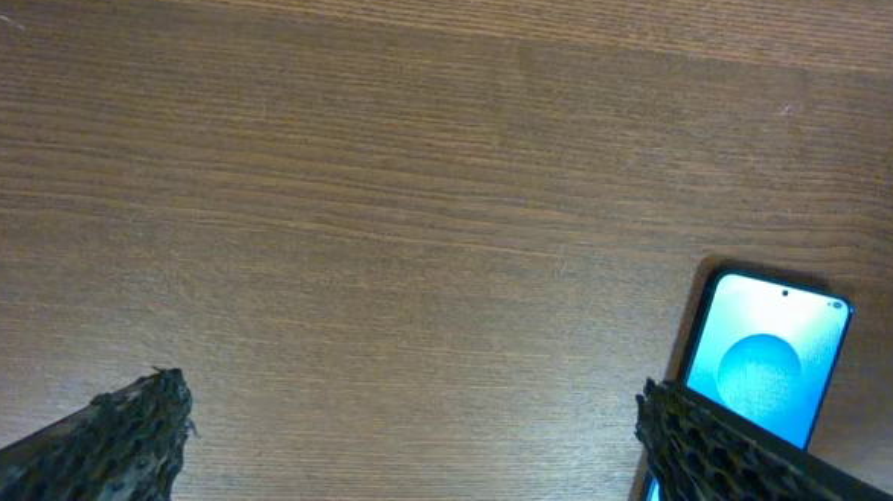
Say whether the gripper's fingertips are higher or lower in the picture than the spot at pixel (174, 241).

The gripper's fingertips are lower in the picture.

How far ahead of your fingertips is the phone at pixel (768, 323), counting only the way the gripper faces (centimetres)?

Around 13.8 cm to go.

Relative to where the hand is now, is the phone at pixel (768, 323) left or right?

It's right for the phone at pixel (768, 323).

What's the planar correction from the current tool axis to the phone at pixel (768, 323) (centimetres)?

It's 18.1 cm right and 8.6 cm down.

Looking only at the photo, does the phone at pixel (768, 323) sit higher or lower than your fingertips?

In the photo, the phone at pixel (768, 323) appears higher than the fingertips.

